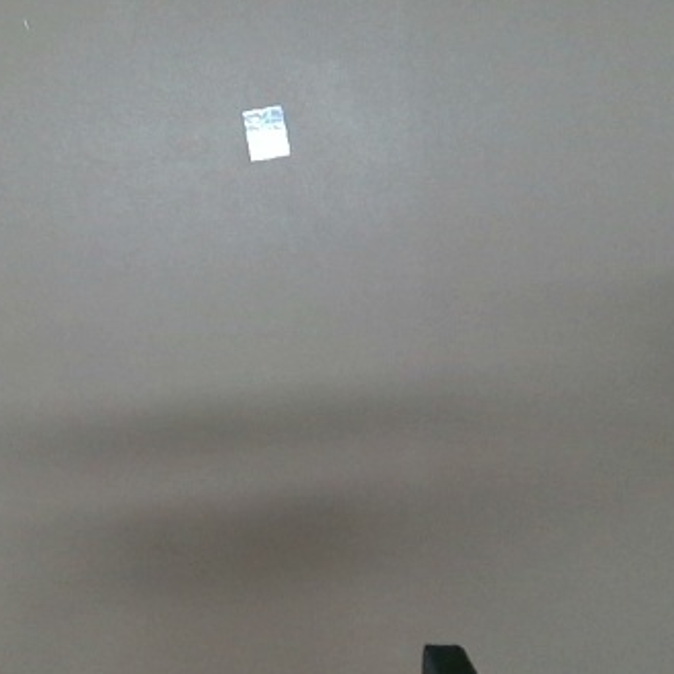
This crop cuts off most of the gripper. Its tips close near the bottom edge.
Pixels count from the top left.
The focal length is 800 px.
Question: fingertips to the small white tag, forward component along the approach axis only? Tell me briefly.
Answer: Still 34.1 cm.

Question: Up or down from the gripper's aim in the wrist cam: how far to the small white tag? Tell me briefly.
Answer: About 17.7 cm up.

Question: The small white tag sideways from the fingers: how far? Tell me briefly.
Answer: Looks like 2.4 cm right.

